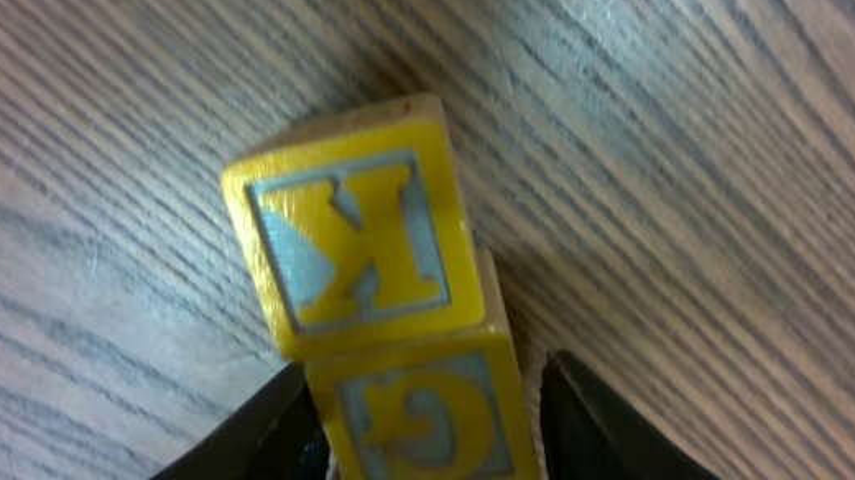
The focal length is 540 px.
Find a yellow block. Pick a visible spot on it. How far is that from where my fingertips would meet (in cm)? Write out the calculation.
Where the fingertips would meet: at (433, 378), depth ≈ 9.5 cm
Yellow block: at (346, 207), depth ≈ 6.8 cm
Ahead = object depth - fingertip depth = 6.8 - 9.5 = -2.7 cm
Right of the fingertips ≈ -1.1 cm
Down from the fingertips ≈ -3.2 cm
Distance = √(ahead² + right² + down²) = √((-2.7)² + (-1.1)² + (-3.2)²) = 4.3 cm
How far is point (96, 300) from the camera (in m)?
0.106
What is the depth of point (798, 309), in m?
0.105
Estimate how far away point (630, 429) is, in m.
0.064
